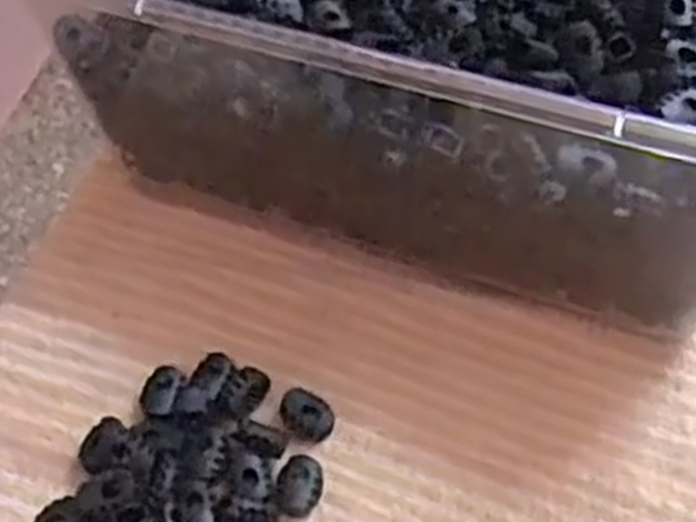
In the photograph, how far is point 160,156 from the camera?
437 mm

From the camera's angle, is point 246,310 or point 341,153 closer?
point 341,153

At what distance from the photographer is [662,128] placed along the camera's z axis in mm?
313

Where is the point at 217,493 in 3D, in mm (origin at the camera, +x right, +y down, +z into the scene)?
(-48, 86, 390)

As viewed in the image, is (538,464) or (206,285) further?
(206,285)

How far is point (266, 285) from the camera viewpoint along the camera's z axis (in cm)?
45.0

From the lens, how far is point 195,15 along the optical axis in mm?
340

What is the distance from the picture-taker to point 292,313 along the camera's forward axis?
0.44 meters

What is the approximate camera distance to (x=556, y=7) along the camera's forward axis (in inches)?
17.20

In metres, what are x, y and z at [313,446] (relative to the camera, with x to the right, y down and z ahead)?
(-0.013, 0.071, 0.407)

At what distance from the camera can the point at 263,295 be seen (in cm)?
44.6

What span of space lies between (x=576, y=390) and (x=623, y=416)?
2.0 cm

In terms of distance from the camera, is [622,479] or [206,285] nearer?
[622,479]

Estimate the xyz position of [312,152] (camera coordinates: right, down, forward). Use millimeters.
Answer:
(-14, -41, 399)

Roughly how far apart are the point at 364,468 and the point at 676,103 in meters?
0.18

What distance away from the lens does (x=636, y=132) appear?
0.31 m

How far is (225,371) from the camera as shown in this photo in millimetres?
418

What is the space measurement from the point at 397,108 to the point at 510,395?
4.99 inches

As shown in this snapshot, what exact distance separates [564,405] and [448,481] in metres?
0.06

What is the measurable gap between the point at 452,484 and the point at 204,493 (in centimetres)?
9.3

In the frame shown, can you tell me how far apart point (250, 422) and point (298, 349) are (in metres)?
0.04
